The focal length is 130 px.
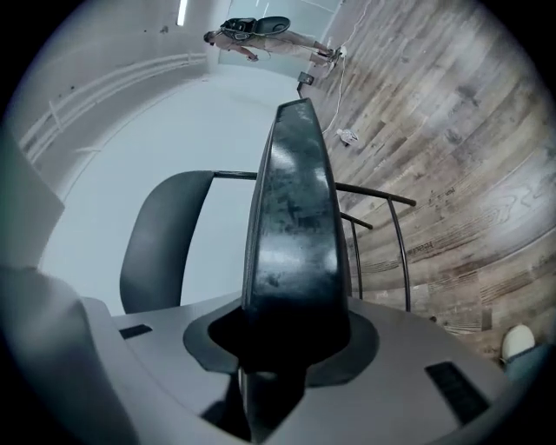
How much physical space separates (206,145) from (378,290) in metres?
1.350

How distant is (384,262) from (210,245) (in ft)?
2.628

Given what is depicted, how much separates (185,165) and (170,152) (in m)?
0.197

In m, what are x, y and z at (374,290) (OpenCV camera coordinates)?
(0.457, 0.323, 0.508)

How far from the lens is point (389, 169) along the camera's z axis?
1.709 feet

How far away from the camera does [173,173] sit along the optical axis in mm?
617

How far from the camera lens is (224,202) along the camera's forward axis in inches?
25.46

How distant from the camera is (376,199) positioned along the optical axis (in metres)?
0.598

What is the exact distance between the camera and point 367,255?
600mm

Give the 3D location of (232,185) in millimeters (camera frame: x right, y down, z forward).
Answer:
(-268, -216, 708)

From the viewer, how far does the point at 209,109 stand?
1.028m

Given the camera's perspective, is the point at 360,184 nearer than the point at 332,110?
Yes

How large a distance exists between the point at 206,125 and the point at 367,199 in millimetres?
1346

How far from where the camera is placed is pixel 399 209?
470 mm

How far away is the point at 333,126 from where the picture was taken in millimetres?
1046

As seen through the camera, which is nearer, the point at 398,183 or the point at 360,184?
the point at 398,183

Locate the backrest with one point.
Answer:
[160,240]

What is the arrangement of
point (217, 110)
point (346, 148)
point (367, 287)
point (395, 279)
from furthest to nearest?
point (217, 110) > point (346, 148) > point (367, 287) > point (395, 279)
